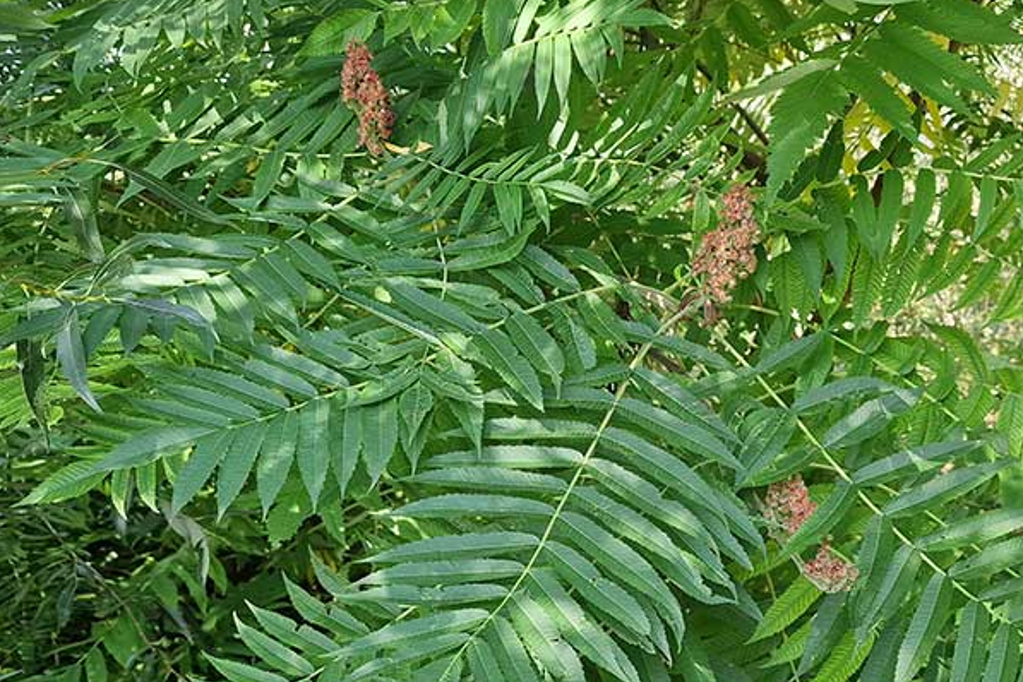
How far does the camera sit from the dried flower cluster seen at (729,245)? About 181.8 centimeters from the camera.
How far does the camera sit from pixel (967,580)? About 173.4 centimeters from the camera.
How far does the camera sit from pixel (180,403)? About 172.0 centimeters from the camera.
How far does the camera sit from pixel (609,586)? About 160.9 centimeters from the camera.
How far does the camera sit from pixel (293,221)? About 185.1 centimeters from the camera.
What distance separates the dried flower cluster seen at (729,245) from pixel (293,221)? Around 48.1 centimeters.
